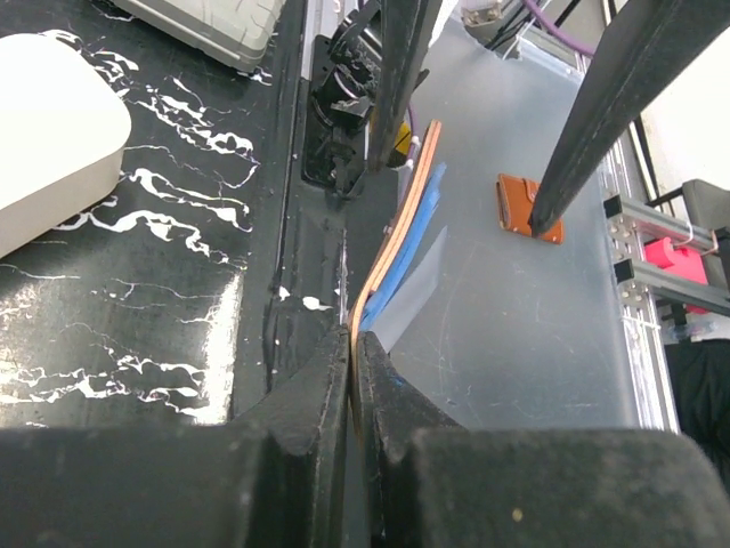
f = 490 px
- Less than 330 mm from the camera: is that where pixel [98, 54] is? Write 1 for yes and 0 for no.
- 0
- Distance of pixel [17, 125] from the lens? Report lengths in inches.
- 14.9 in
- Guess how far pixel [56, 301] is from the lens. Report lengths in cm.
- 36.6 cm
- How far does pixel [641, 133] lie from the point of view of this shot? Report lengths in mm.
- 2534 mm
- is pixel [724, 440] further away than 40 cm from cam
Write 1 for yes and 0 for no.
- 1
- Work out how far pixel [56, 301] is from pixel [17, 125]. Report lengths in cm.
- 14.3 cm
